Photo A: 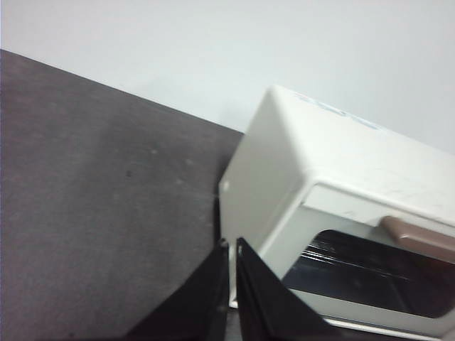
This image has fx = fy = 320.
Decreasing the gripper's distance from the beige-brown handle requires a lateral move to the right.
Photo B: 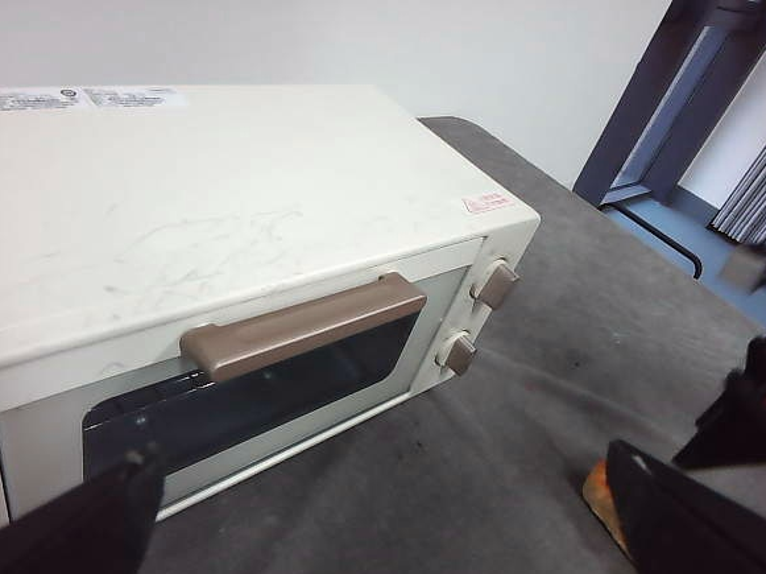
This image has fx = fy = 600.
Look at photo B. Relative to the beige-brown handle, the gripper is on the right.
